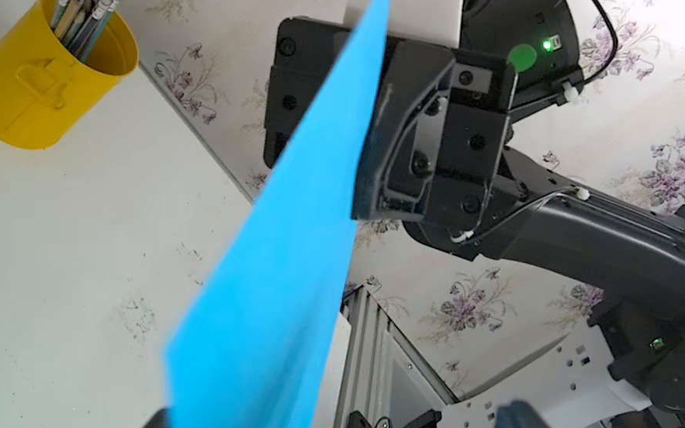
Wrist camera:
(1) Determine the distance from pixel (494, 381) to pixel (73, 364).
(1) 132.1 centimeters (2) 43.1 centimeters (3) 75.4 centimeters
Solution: 3
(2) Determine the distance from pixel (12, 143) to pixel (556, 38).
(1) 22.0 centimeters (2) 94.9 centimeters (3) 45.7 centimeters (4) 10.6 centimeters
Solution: 3
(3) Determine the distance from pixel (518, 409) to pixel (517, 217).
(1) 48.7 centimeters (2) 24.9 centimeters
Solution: 2
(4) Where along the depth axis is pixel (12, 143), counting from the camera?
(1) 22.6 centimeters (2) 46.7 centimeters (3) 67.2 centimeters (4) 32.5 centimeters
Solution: 2
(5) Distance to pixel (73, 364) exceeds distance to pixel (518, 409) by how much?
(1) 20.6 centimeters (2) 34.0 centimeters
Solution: 2
